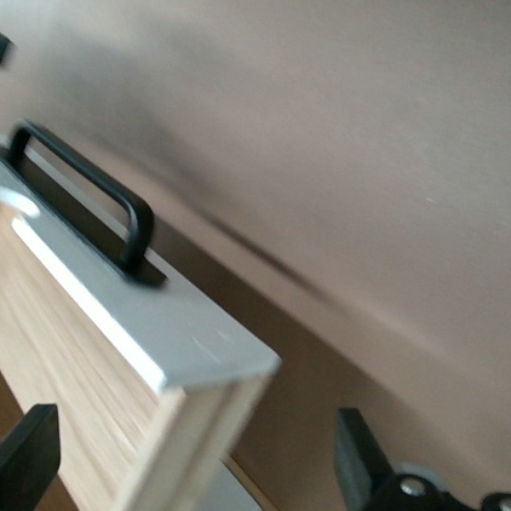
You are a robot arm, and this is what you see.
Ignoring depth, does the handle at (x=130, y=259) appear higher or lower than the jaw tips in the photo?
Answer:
Higher
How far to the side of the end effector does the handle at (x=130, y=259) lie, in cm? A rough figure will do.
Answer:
Left by 5 cm
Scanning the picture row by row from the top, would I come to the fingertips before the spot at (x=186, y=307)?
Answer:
No
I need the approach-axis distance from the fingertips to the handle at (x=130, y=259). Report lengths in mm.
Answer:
Roughly 105 mm
